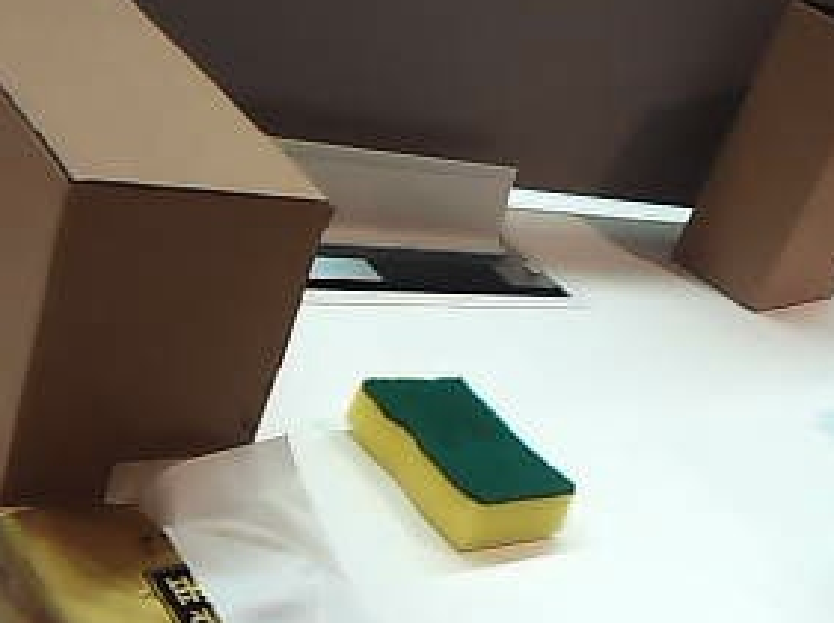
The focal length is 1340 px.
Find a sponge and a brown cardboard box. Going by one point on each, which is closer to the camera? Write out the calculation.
Sponge: at (482, 488), depth ~ 63.1 cm
Brown cardboard box: at (60, 244), depth ~ 40.3 cm
Comparison: 40.3 < 63.1
Closer to the camera: brown cardboard box
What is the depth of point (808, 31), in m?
1.055
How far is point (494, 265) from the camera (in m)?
0.976
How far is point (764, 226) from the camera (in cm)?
110.3
